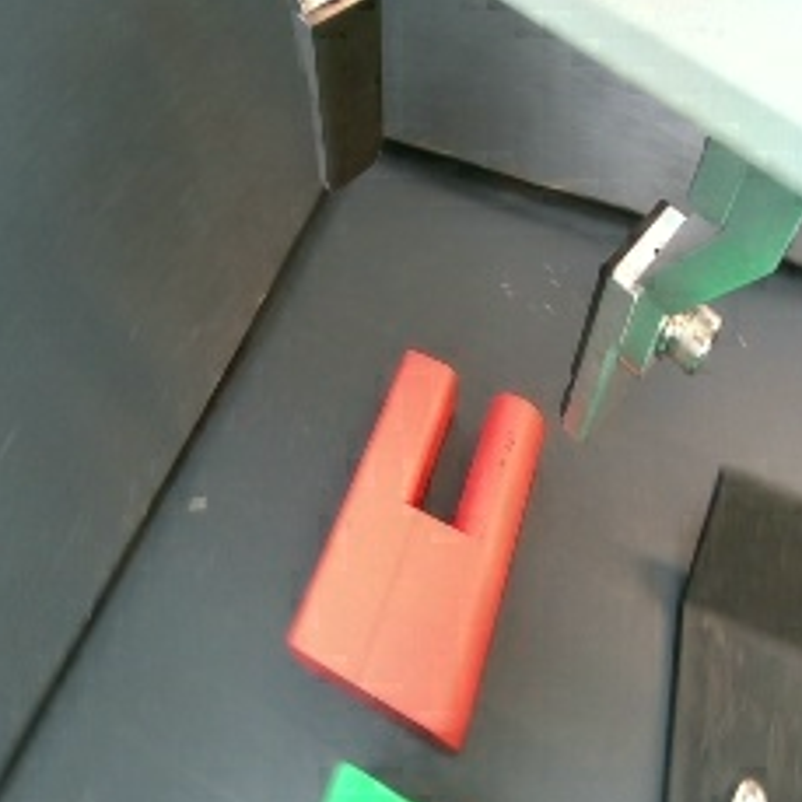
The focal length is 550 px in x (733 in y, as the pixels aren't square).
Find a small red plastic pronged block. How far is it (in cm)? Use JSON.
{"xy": [401, 604], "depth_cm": 18.7}
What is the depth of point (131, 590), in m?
0.21
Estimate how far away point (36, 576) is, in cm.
19.3
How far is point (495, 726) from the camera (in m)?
0.19
